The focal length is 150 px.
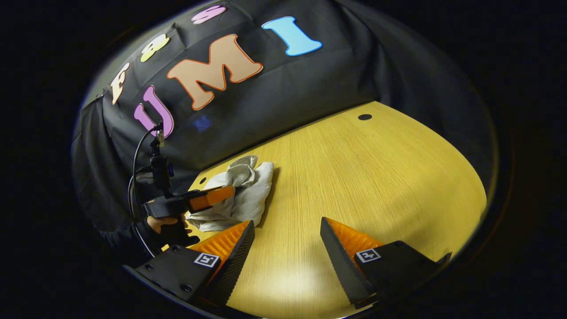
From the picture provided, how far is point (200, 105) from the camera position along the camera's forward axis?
1.796ft

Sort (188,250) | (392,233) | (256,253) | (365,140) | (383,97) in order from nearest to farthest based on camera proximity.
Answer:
(188,250) → (392,233) → (256,253) → (365,140) → (383,97)

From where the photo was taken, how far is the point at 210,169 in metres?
0.826

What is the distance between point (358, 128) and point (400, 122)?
0.162 metres

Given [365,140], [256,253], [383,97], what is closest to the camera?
[256,253]

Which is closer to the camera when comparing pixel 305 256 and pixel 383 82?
pixel 305 256

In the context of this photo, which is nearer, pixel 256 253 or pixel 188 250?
pixel 188 250

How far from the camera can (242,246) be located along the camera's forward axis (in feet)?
0.325

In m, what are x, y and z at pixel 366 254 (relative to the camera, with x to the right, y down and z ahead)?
(0.055, 0.069, 0.064)

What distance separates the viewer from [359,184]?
0.274 meters

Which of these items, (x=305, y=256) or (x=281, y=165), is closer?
(x=305, y=256)

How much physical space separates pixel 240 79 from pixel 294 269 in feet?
2.396

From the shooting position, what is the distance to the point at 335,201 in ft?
0.905

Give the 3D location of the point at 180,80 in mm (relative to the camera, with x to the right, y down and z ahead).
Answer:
(-496, -444, 426)

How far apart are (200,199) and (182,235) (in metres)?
0.101

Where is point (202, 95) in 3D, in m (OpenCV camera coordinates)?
(-0.384, -0.358, 0.516)

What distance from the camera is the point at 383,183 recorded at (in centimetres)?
24.1

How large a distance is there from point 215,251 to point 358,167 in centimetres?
33.7

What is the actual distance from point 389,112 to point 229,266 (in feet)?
2.110

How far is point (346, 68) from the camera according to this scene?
1.478ft

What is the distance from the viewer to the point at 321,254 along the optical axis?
0.646ft

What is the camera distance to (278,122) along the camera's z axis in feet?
2.132

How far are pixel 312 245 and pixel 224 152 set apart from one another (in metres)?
0.716
